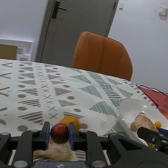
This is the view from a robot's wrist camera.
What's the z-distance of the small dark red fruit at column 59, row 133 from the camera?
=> 12.2 centimetres
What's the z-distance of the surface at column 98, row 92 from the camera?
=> 42.8 centimetres
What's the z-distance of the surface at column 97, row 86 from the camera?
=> 47.3 centimetres
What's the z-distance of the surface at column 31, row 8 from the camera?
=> 134.1 centimetres
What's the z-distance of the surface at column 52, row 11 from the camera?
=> 144.9 centimetres
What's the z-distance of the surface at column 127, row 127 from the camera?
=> 26.5 centimetres
